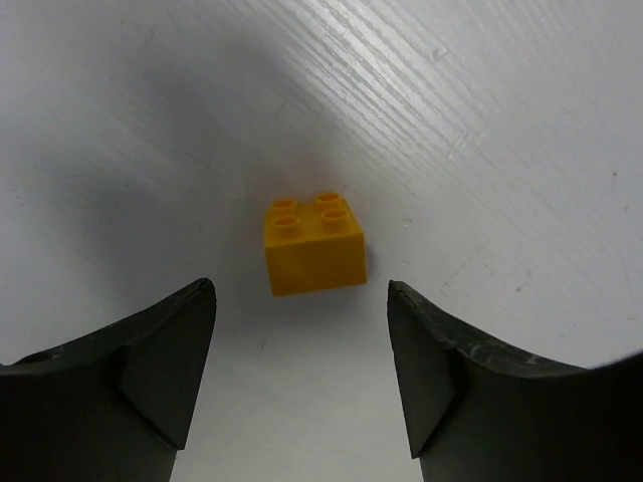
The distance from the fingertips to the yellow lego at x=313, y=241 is 3.2 cm.
